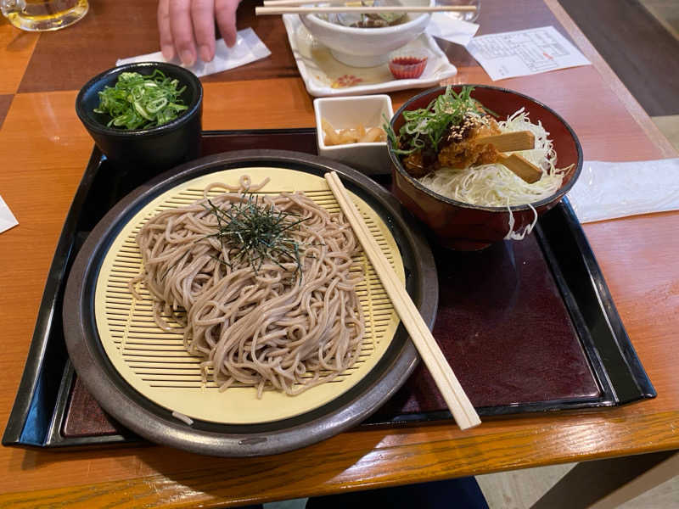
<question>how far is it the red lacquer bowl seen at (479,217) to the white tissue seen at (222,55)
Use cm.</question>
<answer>Looks like 36.7 cm.</answer>
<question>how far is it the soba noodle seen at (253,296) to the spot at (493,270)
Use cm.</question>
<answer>Looks like 17.8 cm.</answer>
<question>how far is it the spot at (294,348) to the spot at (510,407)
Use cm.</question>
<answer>Looks like 13.6 cm.</answer>
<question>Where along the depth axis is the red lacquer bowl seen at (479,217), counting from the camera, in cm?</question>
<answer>Around 38.9 cm.</answer>
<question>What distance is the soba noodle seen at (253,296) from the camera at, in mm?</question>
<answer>382 mm.</answer>
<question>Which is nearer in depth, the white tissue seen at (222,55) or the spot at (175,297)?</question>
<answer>The spot at (175,297), I think.</answer>
